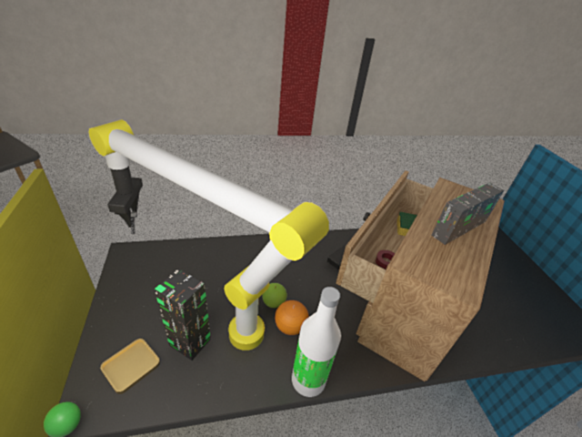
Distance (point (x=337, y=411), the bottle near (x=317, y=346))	36.4 in
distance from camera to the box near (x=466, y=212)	26.8 in
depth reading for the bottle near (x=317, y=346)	23.5 in
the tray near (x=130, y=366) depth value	28.6 in
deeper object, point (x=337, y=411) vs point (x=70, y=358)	point (x=337, y=411)
